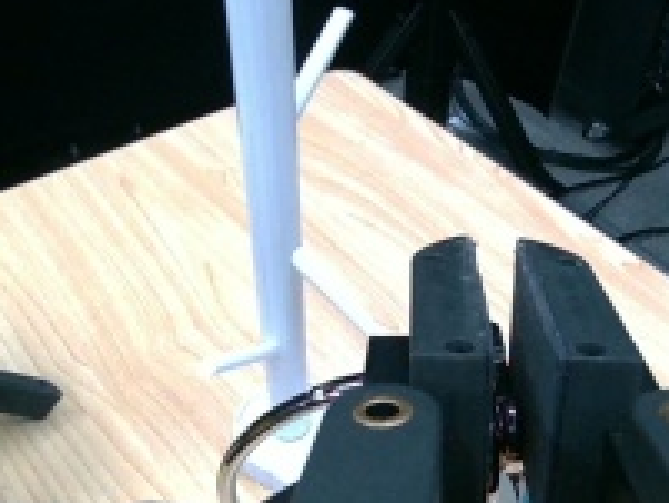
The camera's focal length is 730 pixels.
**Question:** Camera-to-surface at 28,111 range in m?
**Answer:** 1.007

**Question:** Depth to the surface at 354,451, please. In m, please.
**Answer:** 0.067

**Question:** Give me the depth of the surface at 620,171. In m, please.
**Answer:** 1.603

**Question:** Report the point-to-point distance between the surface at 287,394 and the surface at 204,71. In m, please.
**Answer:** 0.894

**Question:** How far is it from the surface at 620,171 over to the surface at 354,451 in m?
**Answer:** 1.684

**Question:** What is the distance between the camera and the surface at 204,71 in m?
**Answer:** 1.155

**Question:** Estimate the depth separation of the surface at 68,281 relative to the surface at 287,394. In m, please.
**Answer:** 0.132

